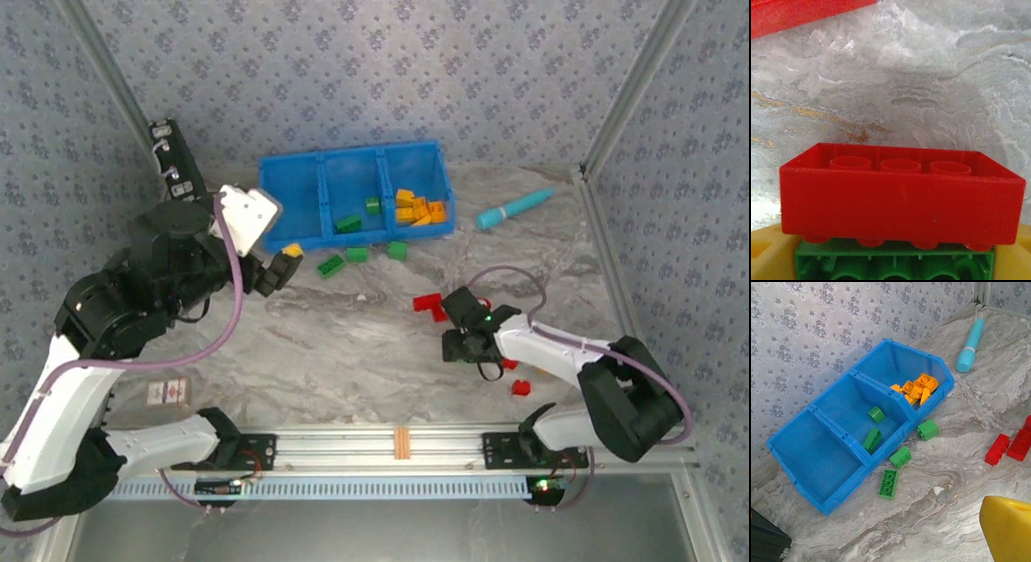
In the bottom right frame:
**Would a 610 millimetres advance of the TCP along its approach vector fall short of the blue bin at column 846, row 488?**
No

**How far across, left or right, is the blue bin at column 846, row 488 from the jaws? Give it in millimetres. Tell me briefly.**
36 millimetres to the left.

